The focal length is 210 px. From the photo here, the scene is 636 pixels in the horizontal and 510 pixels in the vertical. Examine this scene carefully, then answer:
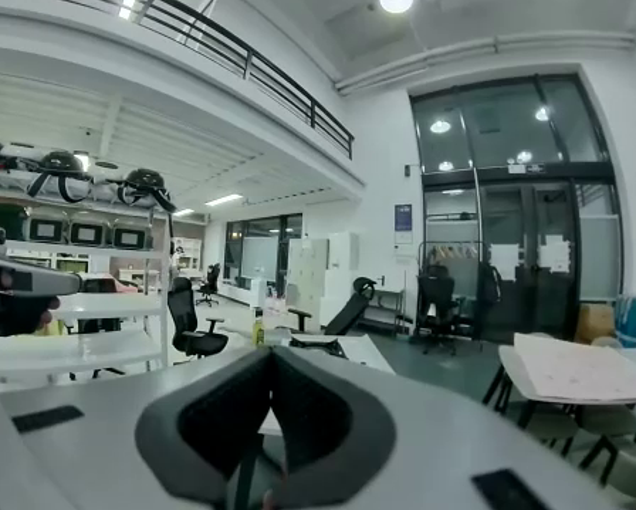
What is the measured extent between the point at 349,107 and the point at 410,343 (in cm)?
466.3

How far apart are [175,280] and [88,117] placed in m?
2.196

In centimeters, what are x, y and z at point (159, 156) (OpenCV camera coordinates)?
(-231.9, -148.3, 245.8)

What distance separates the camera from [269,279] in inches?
214.70

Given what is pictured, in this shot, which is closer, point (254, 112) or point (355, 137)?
point (254, 112)

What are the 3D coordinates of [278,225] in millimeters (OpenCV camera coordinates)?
(-981, -761, 5364)

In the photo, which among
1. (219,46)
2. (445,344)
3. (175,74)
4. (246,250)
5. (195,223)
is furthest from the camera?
(246,250)

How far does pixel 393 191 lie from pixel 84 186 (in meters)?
4.066

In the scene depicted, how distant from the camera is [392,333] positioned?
11.101 feet

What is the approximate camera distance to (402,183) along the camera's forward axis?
3.626m

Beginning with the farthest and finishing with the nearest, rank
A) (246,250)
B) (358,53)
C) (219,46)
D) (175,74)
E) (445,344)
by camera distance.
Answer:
(246,250), (358,53), (445,344), (219,46), (175,74)

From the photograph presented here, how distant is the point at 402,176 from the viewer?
11.896 feet

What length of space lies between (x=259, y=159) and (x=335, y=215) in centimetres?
197.9

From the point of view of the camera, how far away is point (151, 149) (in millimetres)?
2220

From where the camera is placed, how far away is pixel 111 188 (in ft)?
3.105

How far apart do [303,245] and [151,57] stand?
3.641 meters

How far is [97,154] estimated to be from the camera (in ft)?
5.785

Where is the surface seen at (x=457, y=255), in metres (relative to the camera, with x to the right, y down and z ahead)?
(2.177, 0.018, 3.168)

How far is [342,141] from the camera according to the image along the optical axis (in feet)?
12.664

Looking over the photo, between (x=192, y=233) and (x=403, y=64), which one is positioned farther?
(x=192, y=233)

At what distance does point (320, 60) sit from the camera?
3219 millimetres

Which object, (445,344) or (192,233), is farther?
(192,233)

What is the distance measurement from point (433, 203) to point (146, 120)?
429.5 cm
